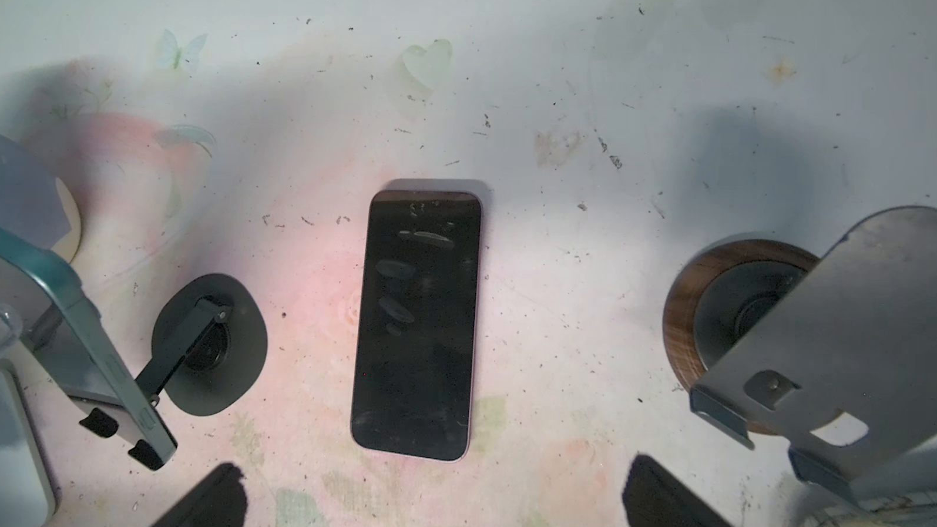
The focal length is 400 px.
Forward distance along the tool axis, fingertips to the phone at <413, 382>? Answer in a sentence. The forward offset of the phone at <413, 382> from the gripper's fingertips along the approach axis is 0.114 m.
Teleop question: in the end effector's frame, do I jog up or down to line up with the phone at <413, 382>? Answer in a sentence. In the gripper's own frame, pointing straight at the phone at <413, 382> requires the gripper to move down.
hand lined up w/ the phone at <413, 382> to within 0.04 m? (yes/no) No.
